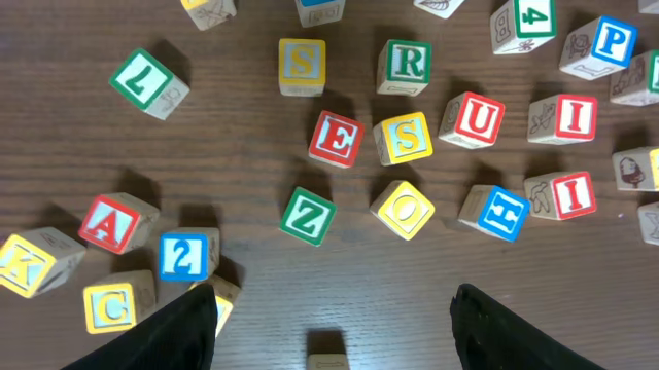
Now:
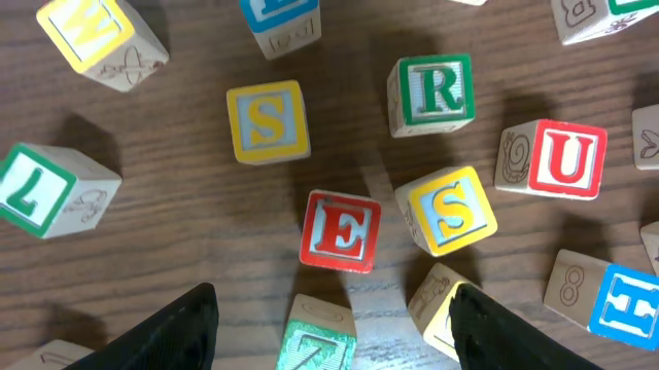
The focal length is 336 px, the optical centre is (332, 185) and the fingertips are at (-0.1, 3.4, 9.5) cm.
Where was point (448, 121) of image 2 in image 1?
[413, 83]
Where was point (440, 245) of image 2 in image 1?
[397, 157]
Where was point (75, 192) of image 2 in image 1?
[170, 85]
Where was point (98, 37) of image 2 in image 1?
out of view
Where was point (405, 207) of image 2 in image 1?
[378, 135]
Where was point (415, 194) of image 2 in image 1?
[386, 123]
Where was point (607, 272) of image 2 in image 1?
[492, 190]
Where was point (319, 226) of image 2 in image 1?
[324, 132]
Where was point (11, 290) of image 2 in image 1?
[99, 153]
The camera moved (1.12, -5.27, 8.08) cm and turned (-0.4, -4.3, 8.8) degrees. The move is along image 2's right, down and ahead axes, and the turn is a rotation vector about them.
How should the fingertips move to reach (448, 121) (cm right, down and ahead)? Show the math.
In image 1: (413, 83)
Lens distortion: small
With the camera's turn undone = (413, 83) rotated by (0.4, 4.3, -8.8) degrees = (423, 65)
Disparity in y = 65 − 121 = -56 px
Pixels from centre = 65 − 185 = -120 px
Depth = (focal length × move down − pixels from centre × move ahead) ÷ disparity = (336 × (-5.27) − (-120) × 8.08) ÷ (-56) = (-1770.72 − (-969.6)) ÷ (-56) = -801.12 ÷ (-56) = 14.3 cm
Right of the camera = (x − centre x) × depth ÷ focal length = (448 − 332) × 14.3 ÷ 336 = 4.9 cm
Down from the camera = (y − centre y) × depth ÷ focal length = (121 − 185) × 14.3 ÷ 336 = -2.7 cm
From the fingertips = (right, down, depth) − fingertips = (4.9, -2.7, 14.3) − (-0.1, 3.4, 9.5) = (5.0, -6.1, 4.8) cm
Between the fingers? no
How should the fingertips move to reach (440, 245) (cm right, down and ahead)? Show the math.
In image 1: (397, 157)
Lens distortion: small
With the camera's turn undone = (397, 157) rotated by (0.4, 4.3, -8.8) degrees = (418, 142)
Disparity in y = 142 − 245 = -103 px
Pixels from centre = 142 − 185 = -43 px
Depth = (focal length × move down − pixels from centre × move ahead) ÷ disparity = (336 × (-5.27) − (-43) × 8.08) ÷ (-103) = (-1770.72 − (-347.44)) ÷ (-103) = -1423.28 ÷ (-103) = 13.8 cm
Right of the camera = (x − centre x) × depth ÷ focal length = (440 − 332) × 13.8 ÷ 336 = 4.4 cm
Down from the camera = (y − centre y) × depth ÷ focal length = (245 − 185) × 13.8 ÷ 336 = 2.5 cm
From the fingertips = (right, down, depth) − fingertips = (4.4, 2.5, 13.8) − (-0.1, 3.4, 9.5) = (4.5, -0.9, 4.3) cm
Between the fingers? no
